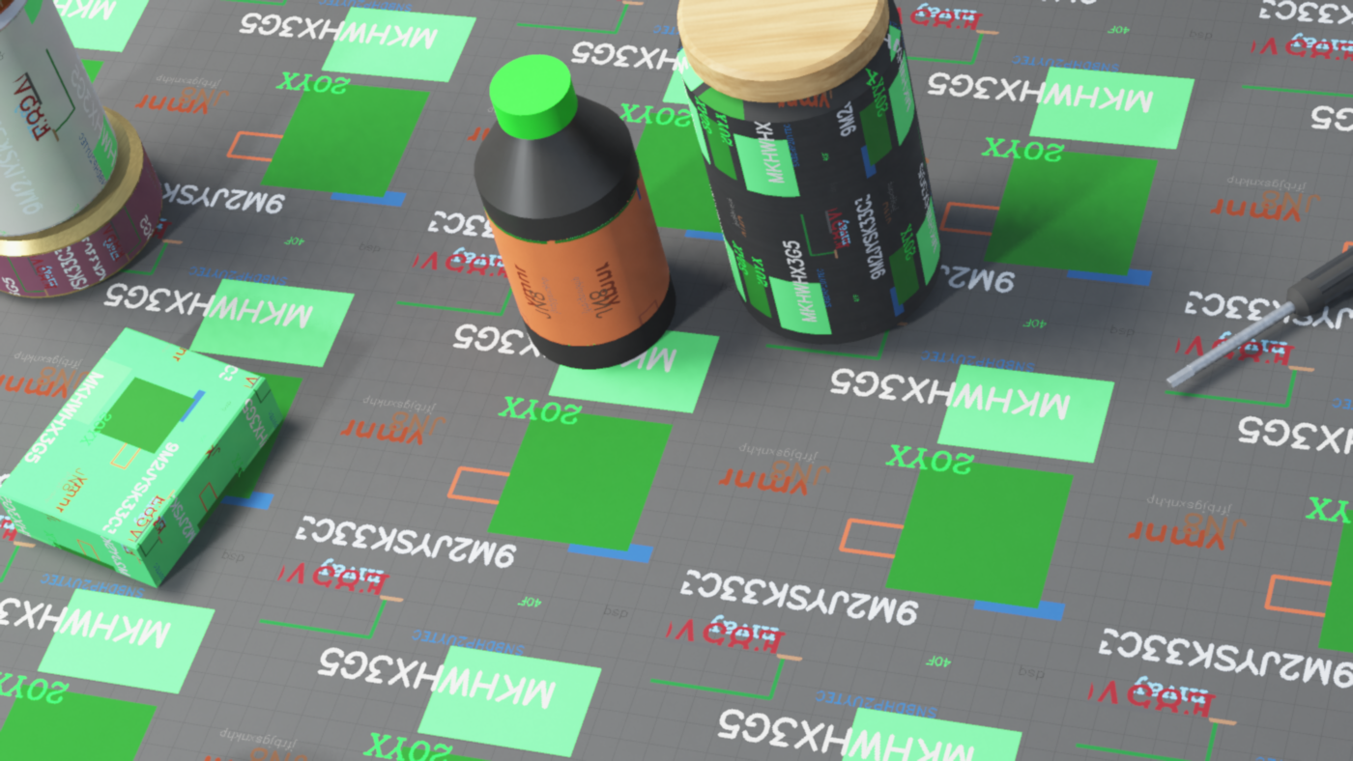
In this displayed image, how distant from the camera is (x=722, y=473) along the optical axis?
3.984 ft

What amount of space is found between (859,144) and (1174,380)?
0.489ft

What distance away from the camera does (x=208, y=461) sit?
1.23m

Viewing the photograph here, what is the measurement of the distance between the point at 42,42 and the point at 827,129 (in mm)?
321

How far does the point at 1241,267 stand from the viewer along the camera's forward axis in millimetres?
1230

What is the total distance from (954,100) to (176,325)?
328mm

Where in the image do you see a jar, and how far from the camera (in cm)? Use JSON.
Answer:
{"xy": [813, 161], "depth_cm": 115.6}

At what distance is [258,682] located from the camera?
3.916ft

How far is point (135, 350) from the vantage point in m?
1.27

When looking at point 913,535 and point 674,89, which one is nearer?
point 913,535

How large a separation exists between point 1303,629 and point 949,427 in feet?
0.52

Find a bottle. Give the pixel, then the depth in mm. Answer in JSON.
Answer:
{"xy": [572, 219], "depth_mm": 1191}

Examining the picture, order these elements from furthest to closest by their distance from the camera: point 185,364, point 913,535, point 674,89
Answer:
point 674,89, point 185,364, point 913,535

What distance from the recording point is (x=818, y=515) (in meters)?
1.19

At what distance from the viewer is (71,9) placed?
144.4 centimetres

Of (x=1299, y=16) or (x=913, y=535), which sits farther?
(x=1299, y=16)

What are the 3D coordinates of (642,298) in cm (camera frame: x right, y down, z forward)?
(-1.3, -3.1, 123.9)

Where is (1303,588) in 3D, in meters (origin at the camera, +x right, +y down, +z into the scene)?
(0.220, 0.073, 1.136)

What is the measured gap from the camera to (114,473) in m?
1.23
